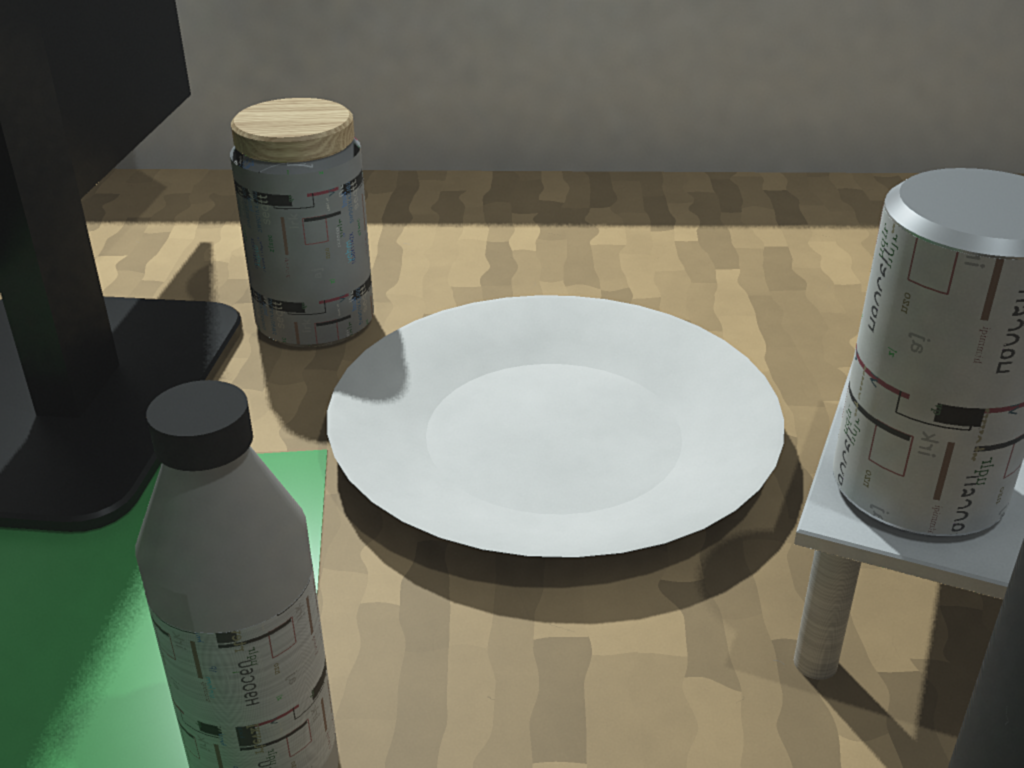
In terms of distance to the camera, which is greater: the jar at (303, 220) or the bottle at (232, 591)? The jar
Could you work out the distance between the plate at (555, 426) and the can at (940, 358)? 272mm
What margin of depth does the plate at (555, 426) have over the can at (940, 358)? 243mm
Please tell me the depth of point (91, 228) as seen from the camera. 836mm
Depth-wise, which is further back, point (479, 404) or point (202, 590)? Point (479, 404)
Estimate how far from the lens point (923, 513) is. 401mm
